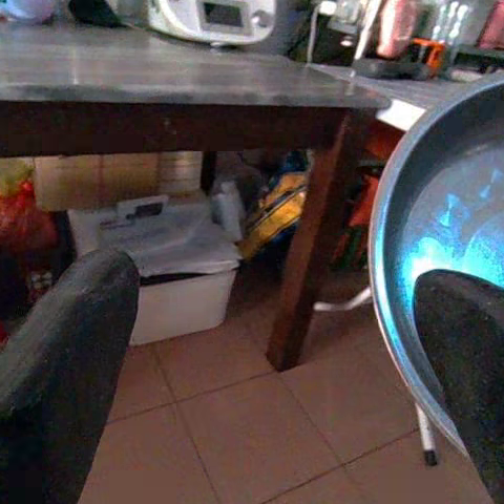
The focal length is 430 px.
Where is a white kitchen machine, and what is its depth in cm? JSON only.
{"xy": [212, 21], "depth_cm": 88.4}
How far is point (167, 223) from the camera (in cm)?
111.4
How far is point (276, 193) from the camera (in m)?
1.13
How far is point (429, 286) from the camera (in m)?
0.10
